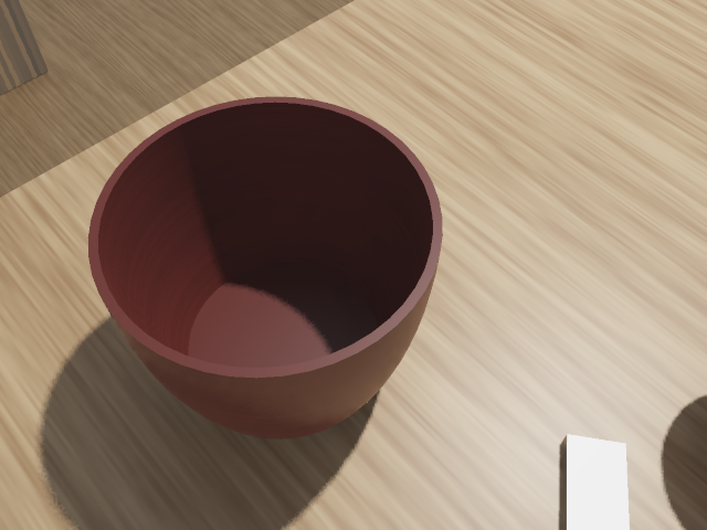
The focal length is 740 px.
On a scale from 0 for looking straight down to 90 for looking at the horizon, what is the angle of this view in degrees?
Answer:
34 degrees.
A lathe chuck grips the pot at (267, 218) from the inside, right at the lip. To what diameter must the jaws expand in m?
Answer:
0.106m.
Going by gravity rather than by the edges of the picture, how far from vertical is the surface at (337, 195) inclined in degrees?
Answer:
9 degrees.
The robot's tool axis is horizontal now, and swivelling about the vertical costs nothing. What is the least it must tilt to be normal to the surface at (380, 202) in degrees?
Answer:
7 degrees.
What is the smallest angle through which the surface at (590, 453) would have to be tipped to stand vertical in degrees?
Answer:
90 degrees.
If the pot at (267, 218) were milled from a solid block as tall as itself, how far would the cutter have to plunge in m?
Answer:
0.082m.
